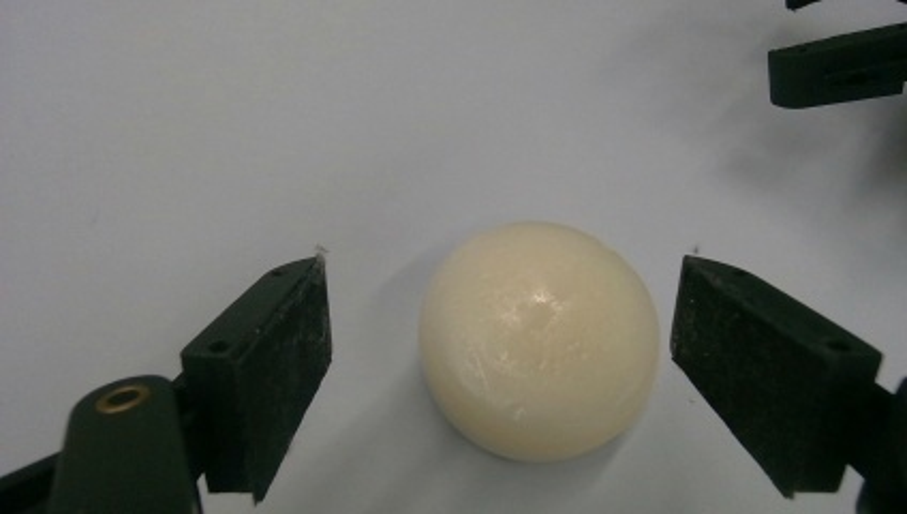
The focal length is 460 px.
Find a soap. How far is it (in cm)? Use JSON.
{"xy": [540, 339], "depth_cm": 11.5}
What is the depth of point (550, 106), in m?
0.220
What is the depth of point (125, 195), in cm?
18.1
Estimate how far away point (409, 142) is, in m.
0.203
